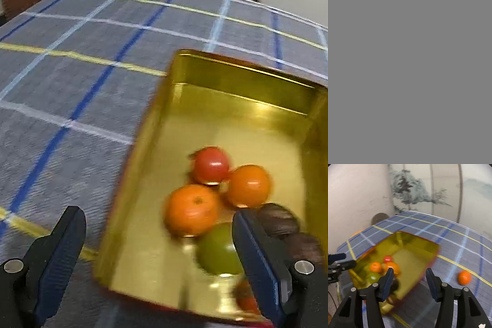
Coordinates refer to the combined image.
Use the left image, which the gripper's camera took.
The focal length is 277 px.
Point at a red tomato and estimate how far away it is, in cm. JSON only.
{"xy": [210, 165], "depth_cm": 21.1}
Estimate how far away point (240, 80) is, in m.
0.285
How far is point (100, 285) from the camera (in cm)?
12.9
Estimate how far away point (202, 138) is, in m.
0.261
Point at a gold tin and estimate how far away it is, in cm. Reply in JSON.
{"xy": [247, 99], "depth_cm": 30.1}
